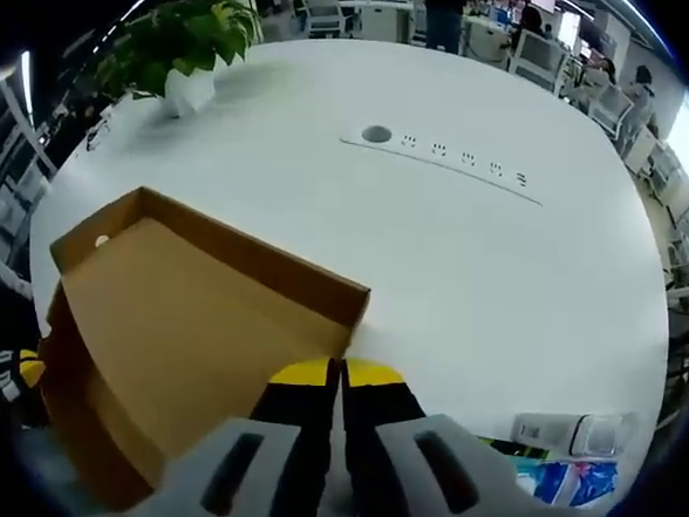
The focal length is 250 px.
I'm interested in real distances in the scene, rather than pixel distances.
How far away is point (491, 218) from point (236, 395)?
0.291 meters

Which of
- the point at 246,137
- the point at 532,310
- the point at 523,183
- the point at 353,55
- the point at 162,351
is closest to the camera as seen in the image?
the point at 162,351

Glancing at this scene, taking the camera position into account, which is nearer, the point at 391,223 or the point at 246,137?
the point at 391,223

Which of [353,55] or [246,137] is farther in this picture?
[353,55]

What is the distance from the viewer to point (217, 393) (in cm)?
13.6

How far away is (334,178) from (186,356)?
23.5 cm

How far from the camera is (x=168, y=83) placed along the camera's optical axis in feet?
1.034

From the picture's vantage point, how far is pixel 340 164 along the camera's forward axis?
0.284 meters

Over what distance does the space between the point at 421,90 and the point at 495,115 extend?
14.9 centimetres

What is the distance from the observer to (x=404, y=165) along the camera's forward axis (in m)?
0.278

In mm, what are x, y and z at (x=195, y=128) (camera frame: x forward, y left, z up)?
(374, 296, 257)

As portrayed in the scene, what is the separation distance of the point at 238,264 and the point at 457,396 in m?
0.217

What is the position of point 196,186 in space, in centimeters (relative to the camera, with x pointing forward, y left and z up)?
(28.9, 20.6, 9.9)

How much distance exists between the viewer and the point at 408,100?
35.5cm

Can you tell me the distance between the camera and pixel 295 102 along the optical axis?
1.218 ft

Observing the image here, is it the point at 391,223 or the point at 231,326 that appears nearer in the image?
the point at 231,326

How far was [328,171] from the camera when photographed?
0.916 feet

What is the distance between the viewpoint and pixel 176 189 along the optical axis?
294 mm

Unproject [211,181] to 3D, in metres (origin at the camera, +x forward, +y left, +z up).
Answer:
(0.291, 0.182, 0.105)

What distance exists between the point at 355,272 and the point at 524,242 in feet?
0.633

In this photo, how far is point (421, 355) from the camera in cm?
18.3

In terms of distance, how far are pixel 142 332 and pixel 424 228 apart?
0.938ft

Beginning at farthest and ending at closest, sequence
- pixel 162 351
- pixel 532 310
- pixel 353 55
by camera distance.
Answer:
pixel 353 55
pixel 532 310
pixel 162 351
